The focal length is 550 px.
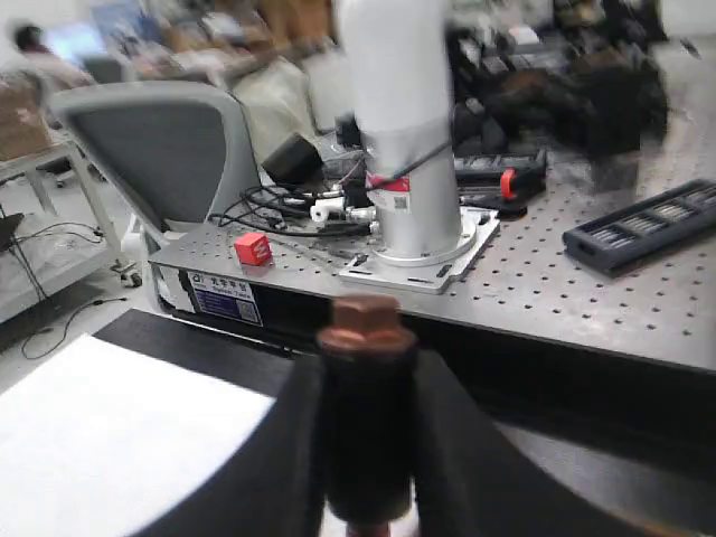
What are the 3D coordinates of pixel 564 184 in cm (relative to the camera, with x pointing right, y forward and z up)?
(26.8, 72.7, 8.0)

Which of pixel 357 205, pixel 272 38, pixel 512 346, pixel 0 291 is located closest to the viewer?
pixel 512 346

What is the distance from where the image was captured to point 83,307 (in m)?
1.791

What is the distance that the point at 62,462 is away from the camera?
0.487m

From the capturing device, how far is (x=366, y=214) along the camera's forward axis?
643 mm

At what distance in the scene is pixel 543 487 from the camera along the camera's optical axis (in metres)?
0.074

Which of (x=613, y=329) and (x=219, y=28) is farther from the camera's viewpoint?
(x=219, y=28)

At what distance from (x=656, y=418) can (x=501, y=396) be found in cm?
11.9

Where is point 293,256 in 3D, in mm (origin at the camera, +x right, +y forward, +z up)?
(-81, 655, -14)

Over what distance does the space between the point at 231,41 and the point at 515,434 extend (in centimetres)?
250.5

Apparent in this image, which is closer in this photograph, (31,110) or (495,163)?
(495,163)

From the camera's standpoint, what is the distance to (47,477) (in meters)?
0.476

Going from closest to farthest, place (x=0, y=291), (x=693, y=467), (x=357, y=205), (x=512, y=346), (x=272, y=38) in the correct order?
1. (x=693, y=467)
2. (x=512, y=346)
3. (x=357, y=205)
4. (x=0, y=291)
5. (x=272, y=38)

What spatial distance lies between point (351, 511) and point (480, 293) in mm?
442

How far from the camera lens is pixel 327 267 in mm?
618

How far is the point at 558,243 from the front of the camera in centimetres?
59.3

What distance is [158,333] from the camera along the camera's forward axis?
65.0 cm

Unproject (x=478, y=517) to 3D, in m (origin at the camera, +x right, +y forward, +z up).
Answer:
(0.015, 0.069, -0.034)

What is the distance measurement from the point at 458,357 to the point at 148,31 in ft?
9.111

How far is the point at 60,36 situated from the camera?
2.800 m

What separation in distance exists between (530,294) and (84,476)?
0.423 metres

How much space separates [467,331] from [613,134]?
424 mm
